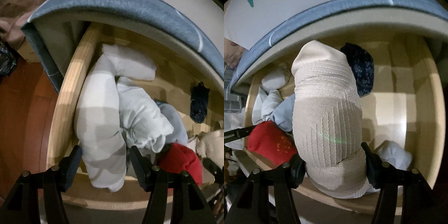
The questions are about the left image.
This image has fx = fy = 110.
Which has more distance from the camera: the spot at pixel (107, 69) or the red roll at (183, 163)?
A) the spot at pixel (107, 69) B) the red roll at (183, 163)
A
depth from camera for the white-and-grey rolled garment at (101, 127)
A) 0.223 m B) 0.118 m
B
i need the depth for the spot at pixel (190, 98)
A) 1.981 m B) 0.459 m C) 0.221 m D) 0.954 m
C
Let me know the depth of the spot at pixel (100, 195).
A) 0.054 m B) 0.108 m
B
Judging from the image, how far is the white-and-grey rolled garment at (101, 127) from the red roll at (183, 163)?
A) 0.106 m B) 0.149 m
A
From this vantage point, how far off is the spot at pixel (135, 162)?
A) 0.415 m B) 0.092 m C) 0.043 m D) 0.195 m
B
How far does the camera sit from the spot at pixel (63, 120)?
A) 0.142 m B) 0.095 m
B
